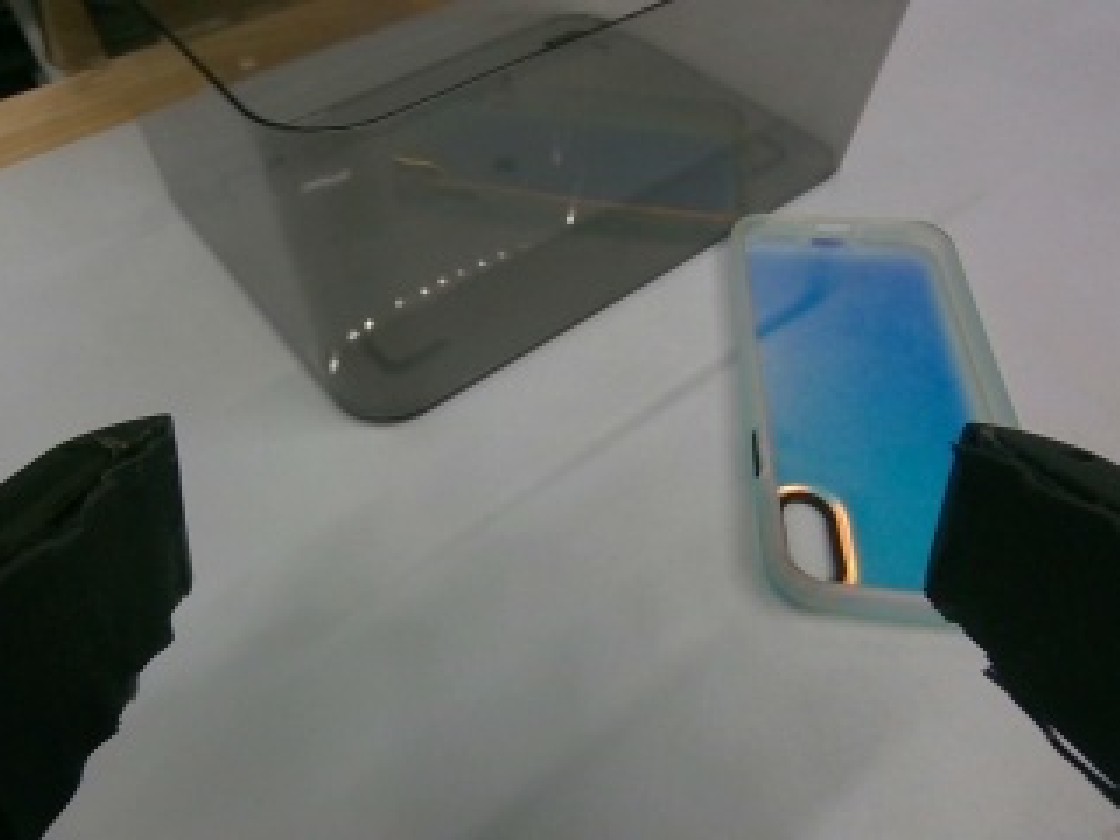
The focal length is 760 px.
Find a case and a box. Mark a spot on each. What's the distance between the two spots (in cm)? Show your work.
Case: at (855, 411), depth ≈ 22.5 cm
Box: at (516, 173), depth ≈ 18.4 cm
Difference across the image ≈ 11.8 cm
Depth difference = 22.5 - 18.4 = 4.1 cm
Total distance = √(difference across the image² + depth difference²) = √(11.8² + 4.1²) = 12.5 cm
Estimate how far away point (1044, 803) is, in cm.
16.4
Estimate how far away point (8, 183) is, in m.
0.304
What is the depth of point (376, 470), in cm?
21.8
